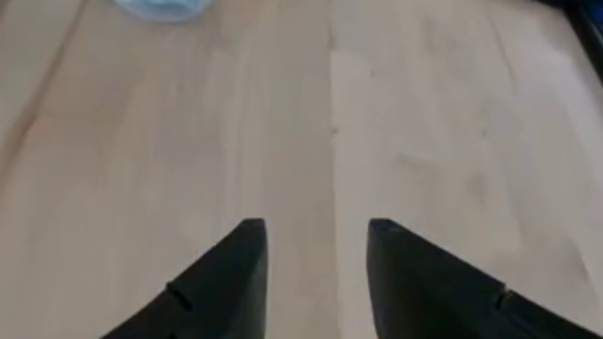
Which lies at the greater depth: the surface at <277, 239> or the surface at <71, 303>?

surface at <277, 239>

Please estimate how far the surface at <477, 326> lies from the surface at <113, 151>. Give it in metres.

0.281

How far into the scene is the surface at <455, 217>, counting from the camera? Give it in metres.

0.384

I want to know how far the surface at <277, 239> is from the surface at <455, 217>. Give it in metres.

0.133

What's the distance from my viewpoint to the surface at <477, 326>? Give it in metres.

0.067

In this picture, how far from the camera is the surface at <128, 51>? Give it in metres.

0.369

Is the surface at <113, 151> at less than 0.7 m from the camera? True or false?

true

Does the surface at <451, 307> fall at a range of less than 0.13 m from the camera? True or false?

true

